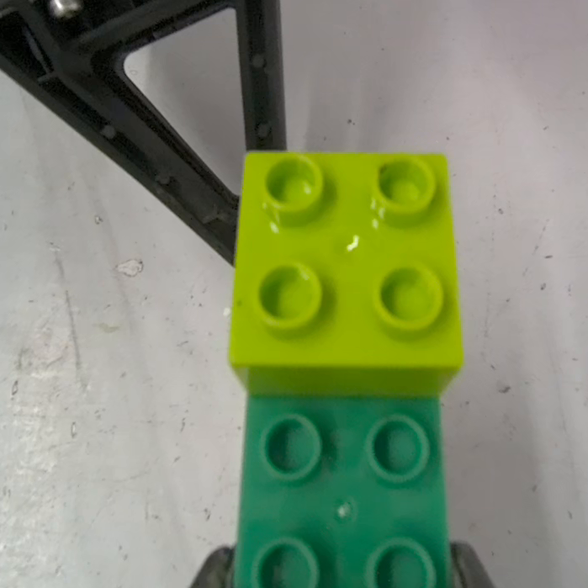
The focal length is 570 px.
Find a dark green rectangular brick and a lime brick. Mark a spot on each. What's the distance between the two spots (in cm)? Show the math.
Dark green rectangular brick: pixel (346, 500), depth ≈ 7.7 cm
Lime brick: pixel (346, 299), depth ≈ 7.7 cm
Difference in the image plane ≈ 2.5 cm
Depth difference = 7.7 − 7.7 = 0.0 cm
Straight-line distance = √(difference in the image plane² + depth difference²) = √(2.5² + 0.0²) = 2.5 cm
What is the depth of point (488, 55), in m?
0.22
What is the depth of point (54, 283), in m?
0.17
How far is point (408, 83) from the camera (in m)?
0.21
